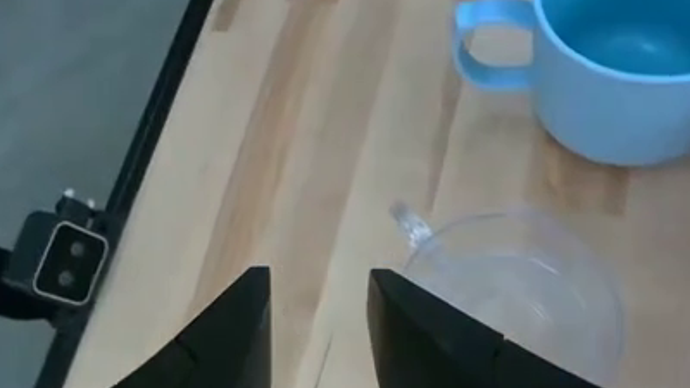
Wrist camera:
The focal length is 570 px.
For a viewer looking at a mirror reflection of this photo, which item sits on the left-hand side, the handle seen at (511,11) or the light blue mug? The light blue mug.
Is it accurate to tell a viewer of this photo that the light blue mug sits on the left side of the handle? No.
